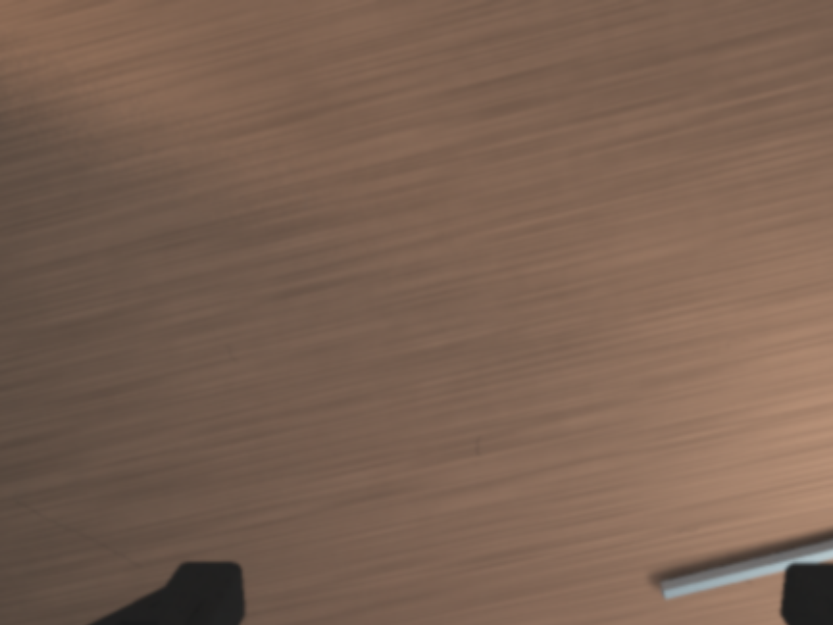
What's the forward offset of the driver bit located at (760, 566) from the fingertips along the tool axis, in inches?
approx. 3.7 in
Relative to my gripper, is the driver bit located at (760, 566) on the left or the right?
right
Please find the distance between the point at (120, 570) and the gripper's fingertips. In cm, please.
approx. 15.9 cm
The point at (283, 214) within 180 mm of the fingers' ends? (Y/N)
Y
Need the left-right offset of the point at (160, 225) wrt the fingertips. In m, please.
left by 0.088 m
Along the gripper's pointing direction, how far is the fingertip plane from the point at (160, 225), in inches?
approx. 3.8 in
